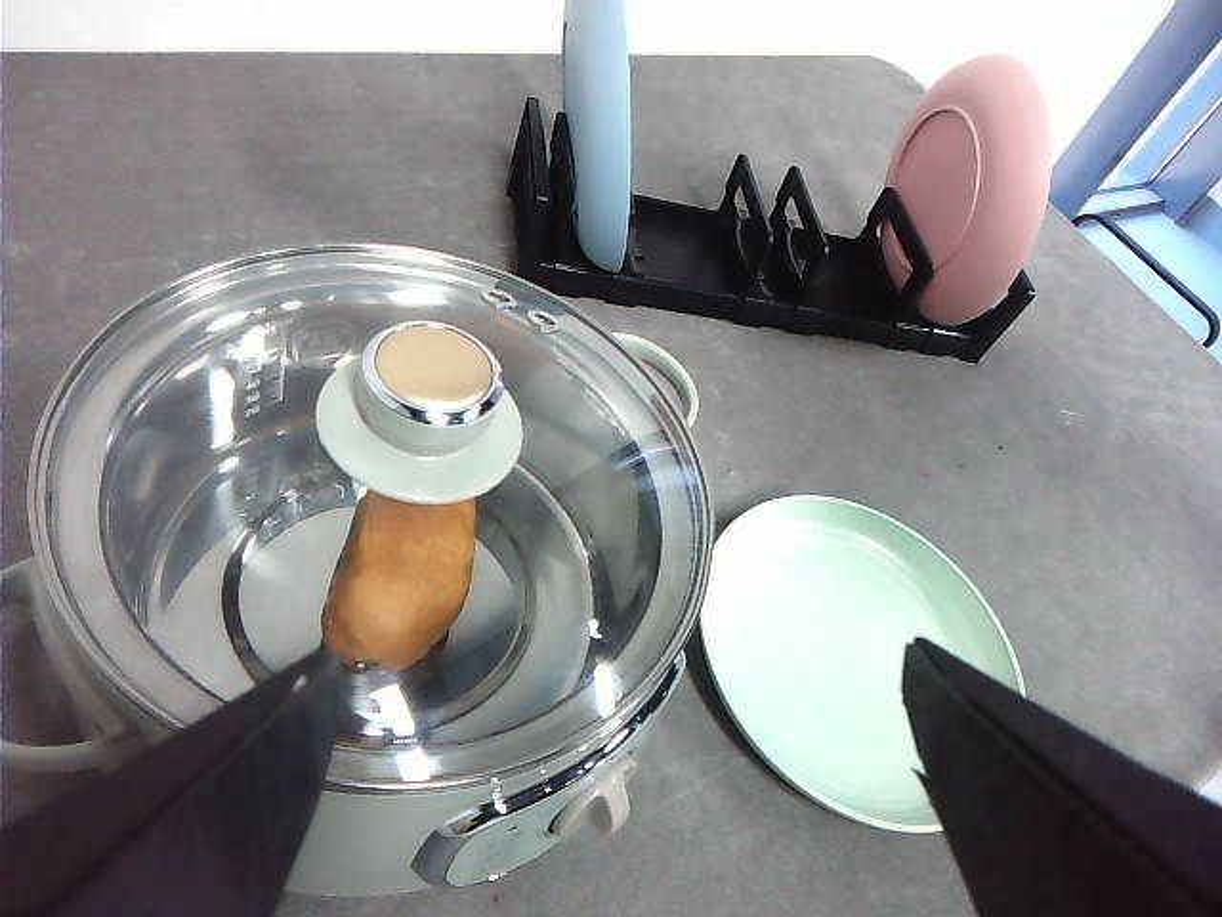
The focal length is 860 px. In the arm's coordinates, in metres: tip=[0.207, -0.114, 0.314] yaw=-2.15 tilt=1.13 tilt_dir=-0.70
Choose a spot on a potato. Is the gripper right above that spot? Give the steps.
Potato: pixel (403, 583)
Where the gripper would land: below the picture
Error right in the picture ≈ -0.041 m
Error up in the picture ≈ 0.137 m
Picture right, in the arm's axes = (cos(yaw), sin(yaw)) = (cos(-2.15), sin(-2.15)) = (-0.547, -0.837)
Picture up, in the arm's axes = (-sin(yaw), cos(yaw)) = (0.837, -0.547)
Move = error right · picture right + error up · picture up = -0.041 · (-0.547, -0.837) + 0.137 · (0.837, -0.547) = (0.137, -0.041) m
Target = tip + move = (0.207, -0.114) + (0.137, -0.041) = (0.344, -0.155) m
Distance to move = √(0.137² + (-0.041)²) = 0.143 m
Lined up (within 0.02 m)? 0.143 ≥ 0.02, so no
